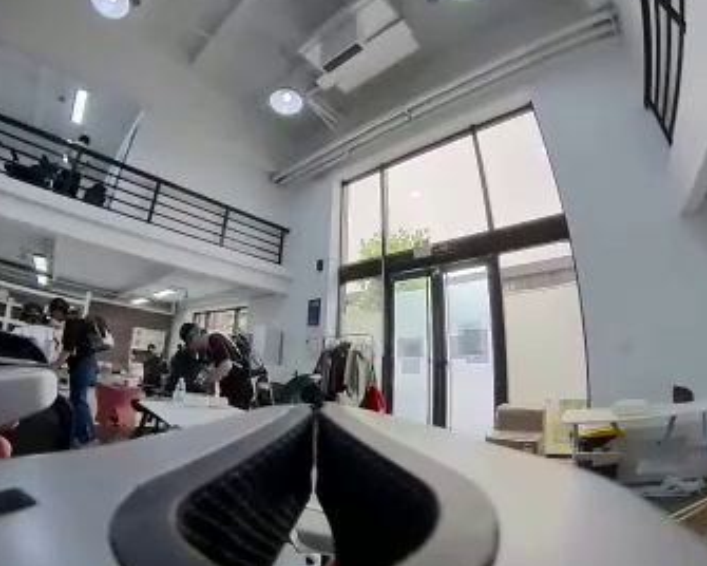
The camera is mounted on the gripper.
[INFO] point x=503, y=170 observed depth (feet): 13.1
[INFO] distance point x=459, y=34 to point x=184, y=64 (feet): 16.2
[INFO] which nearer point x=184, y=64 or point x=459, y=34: point x=459, y=34
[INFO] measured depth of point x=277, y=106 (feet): 14.7
